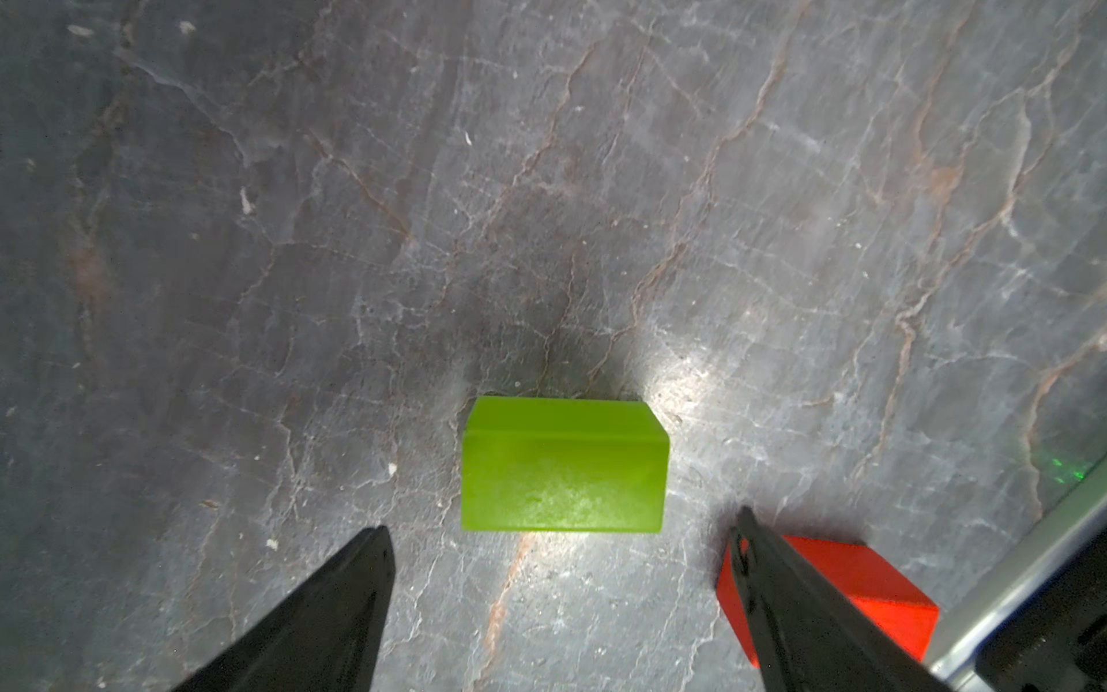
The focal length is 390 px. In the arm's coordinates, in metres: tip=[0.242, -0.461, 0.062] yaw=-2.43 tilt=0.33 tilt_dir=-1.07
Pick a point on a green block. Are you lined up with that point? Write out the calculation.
Green block: pixel (563, 462)
Going straight down, the gripper lands at: (554, 510)
Error right in the image ≈ 0.003 m
Error up in the image ≈ 0.014 m
Image right, in the arm's axes = (cos(yaw), sin(yaw)) = (cos(-2.43), sin(-2.43)) = (-0.757, -0.653)
Image up, in the arm's axes = (-sin(yaw), cos(yaw)) = (0.653, -0.757)
Move = error right × image right + error up × image up = 0.003 × (-0.757, -0.653) + 0.014 × (0.653, -0.757) = (0.007, -0.013) m
New position = tip + move = (0.242, -0.461) + (0.007, -0.013) = (0.249, -0.474) m
Length of the move = √(0.007² + (-0.013)²) = 0.015 m
Lined up (within 0.02 m)? 0.015 < 0.02, so yes
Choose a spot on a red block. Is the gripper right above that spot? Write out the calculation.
Red block: pixel (878, 589)
Going straight down, the gripper lands at: (554, 510)
Error right in the image ≈ 0.109 m
Error up in the image ≈ -0.034 m
Image right, in the arm's axes = (cos(yaw), sin(yaw)) = (cos(-2.43), sin(-2.43)) = (-0.757, -0.653)
Image up, in the arm's axes = (-sin(yaw), cos(yaw)) = (0.653, -0.757)
Move = error right × image right + error up × image up = 0.109 × (-0.757, -0.653) + (-0.034) × (0.653, -0.757) = (-0.105, -0.045) m
New position = tip + move = (0.242, -0.461) + (-0.105, -0.045) = (0.137, -0.506) m
Length of the move = √((-0.105)² + (-0.045)²) = 0.114 m
Lined up (within 0.02 m)? 0.114 ≥ 0.02, so no
